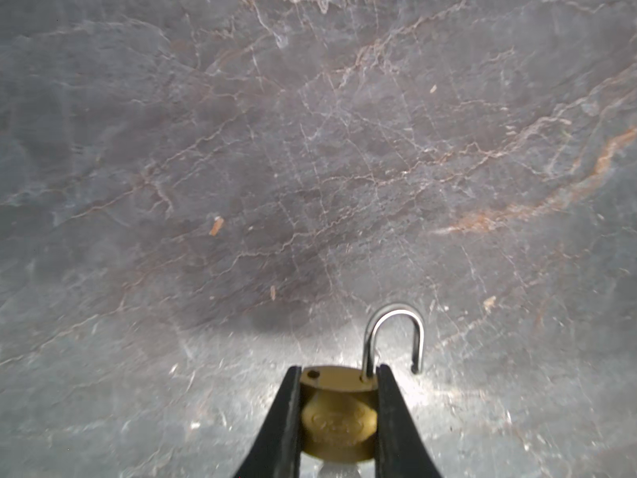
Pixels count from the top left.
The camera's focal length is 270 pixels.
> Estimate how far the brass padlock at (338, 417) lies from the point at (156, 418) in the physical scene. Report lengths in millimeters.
109 mm
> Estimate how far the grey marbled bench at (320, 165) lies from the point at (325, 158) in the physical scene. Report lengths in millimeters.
4 mm
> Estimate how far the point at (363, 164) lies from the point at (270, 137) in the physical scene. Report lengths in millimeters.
46 mm
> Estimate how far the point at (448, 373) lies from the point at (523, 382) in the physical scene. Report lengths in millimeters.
43 mm
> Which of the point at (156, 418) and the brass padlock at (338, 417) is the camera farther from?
the point at (156, 418)
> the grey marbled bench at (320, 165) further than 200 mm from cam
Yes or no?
no
